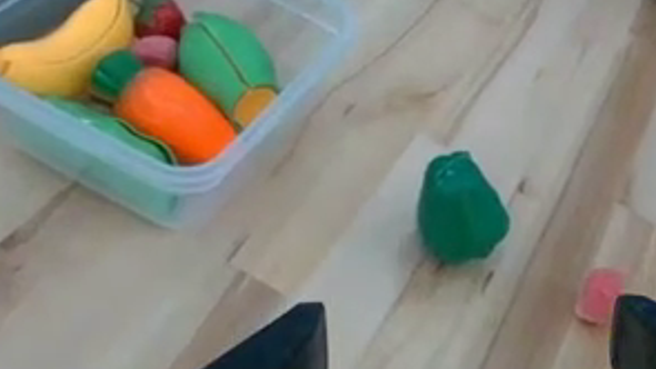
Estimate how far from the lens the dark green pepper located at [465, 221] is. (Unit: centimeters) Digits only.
37.0

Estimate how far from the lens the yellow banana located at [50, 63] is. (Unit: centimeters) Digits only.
37.6

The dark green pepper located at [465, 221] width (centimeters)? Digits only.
4.6

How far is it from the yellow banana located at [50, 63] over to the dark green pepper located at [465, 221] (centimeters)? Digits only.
23.3

